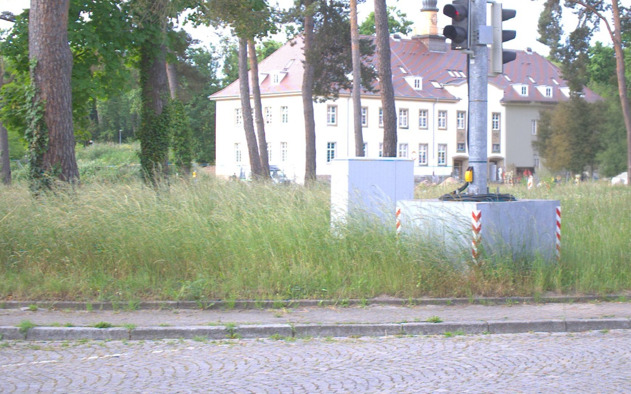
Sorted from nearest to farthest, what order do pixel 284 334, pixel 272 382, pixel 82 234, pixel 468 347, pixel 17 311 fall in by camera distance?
1. pixel 272 382
2. pixel 468 347
3. pixel 284 334
4. pixel 17 311
5. pixel 82 234

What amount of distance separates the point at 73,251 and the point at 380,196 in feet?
15.0

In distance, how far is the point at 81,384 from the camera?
30.7 ft

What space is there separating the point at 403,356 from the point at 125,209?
17.0 feet

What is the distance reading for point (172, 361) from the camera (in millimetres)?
10495

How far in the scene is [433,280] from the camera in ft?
46.8

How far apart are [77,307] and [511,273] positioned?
4789 millimetres

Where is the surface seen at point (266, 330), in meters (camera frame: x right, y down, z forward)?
(-0.47, 1.28, 12.34)

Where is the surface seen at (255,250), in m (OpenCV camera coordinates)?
(-0.68, 0.61, 14.56)

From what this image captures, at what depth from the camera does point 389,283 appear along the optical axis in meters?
14.3

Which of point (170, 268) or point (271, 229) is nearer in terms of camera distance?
point (170, 268)

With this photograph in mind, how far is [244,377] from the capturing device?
965 centimetres

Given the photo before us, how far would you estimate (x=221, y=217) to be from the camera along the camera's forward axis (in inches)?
572

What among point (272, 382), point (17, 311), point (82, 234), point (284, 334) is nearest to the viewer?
point (272, 382)

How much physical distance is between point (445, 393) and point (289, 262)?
19.6 ft

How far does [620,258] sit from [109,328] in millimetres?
6448

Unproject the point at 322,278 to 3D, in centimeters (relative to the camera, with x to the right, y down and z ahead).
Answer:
(7, 91, 1429)

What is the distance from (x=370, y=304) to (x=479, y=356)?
10.2 feet

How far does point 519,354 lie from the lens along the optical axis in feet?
36.1

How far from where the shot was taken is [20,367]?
10376mm

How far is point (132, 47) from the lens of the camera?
82.6 ft

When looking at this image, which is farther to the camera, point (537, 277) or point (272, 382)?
point (537, 277)

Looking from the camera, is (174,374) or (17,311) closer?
(174,374)
